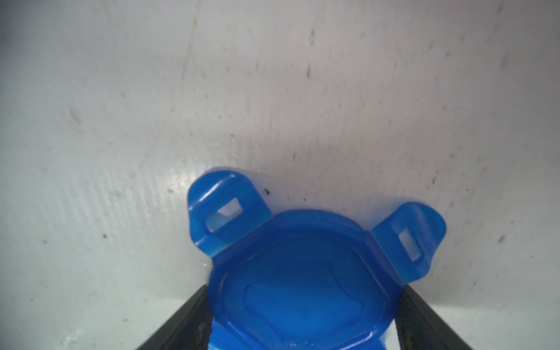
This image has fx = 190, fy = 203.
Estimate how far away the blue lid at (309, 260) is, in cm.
7.8
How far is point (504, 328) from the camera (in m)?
0.102
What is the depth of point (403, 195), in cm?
7.5
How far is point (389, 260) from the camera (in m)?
0.079
